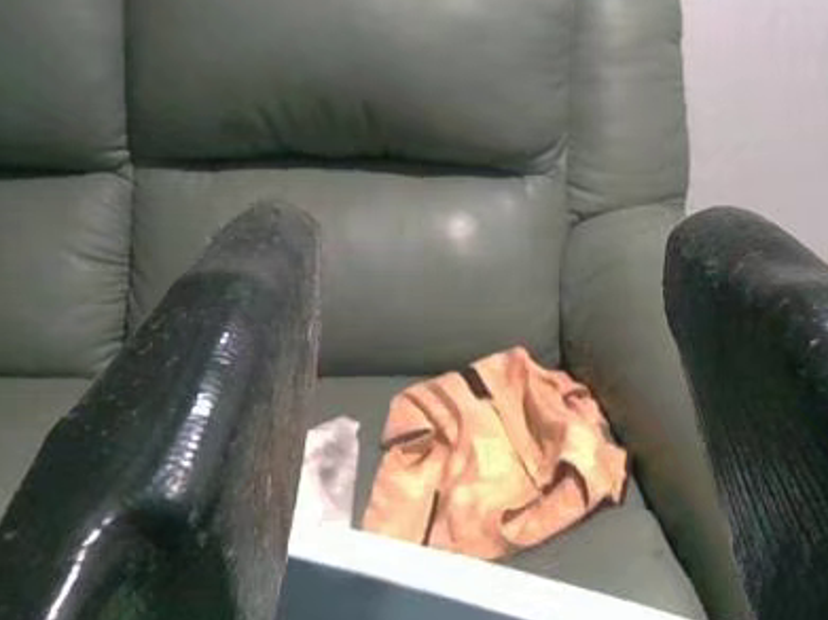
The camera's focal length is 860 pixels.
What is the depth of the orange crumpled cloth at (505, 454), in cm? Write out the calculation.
Physical size ~ 25.0 cm
Opposite edges: (368, 506), (603, 417)
Apparent size = sqrt((603 - 368)**2 + (506 - 417)**2) = 251 px
Depth = focal length * physical size / apparent size = 860 * 25.0 / 251 = 85.7 cm
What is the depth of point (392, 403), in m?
0.879
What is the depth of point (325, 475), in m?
0.823
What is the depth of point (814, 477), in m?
0.065
